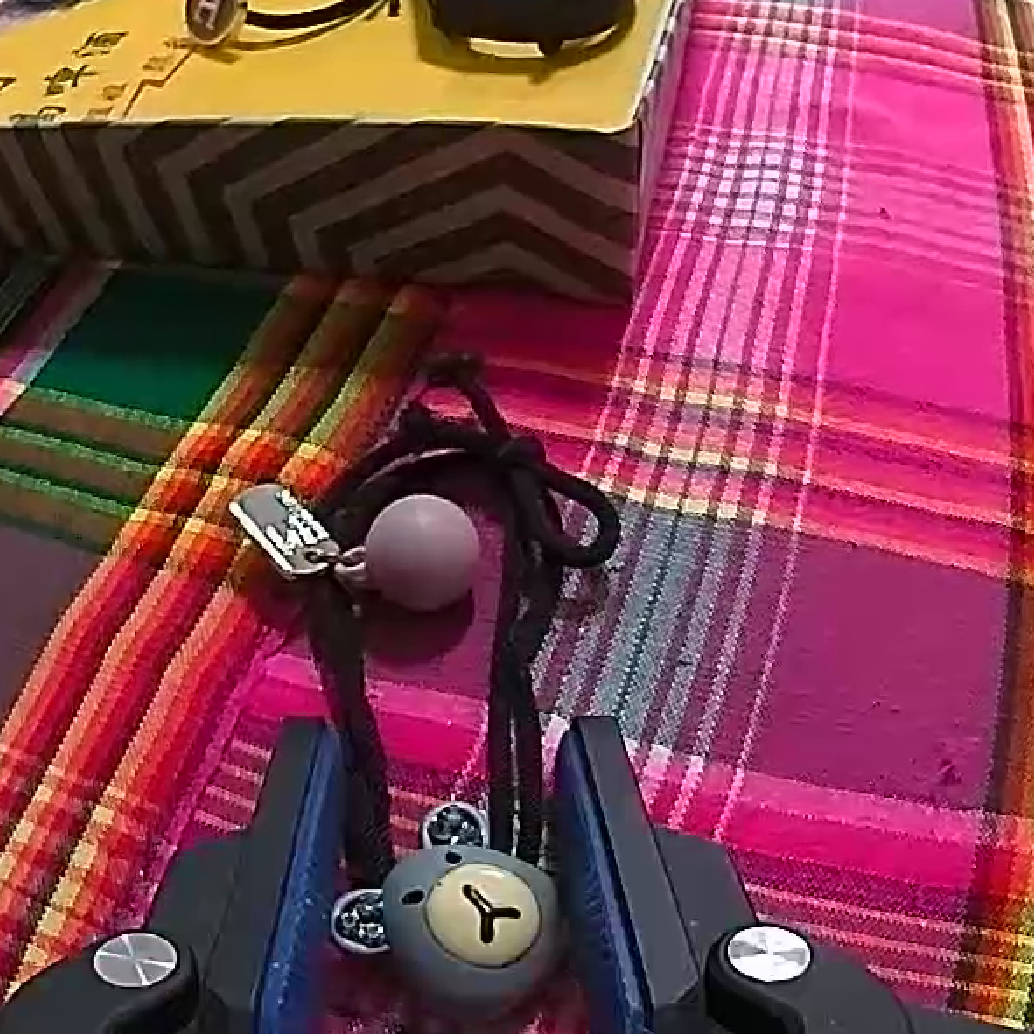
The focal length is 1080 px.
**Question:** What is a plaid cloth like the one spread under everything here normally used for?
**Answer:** Covering a surface

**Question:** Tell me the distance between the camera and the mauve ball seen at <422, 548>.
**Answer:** around 5.5in

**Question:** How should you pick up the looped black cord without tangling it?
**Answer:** Grip it gently and lift slowly

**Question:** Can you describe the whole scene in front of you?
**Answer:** A colourful plaid cloth in pink, purple, orange and green covers the surface. A black cord with a bear-shaped charm, a round bead and a small metal tag lies between your gripper's jaws. Behind it is a box with a yellow top and zigzag-patterned sides, with dark items resting on it.

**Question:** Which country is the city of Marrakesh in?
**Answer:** Marrakesh is in Morocco.

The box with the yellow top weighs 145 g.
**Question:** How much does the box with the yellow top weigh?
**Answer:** The box with the yellow top weighs 145 g.

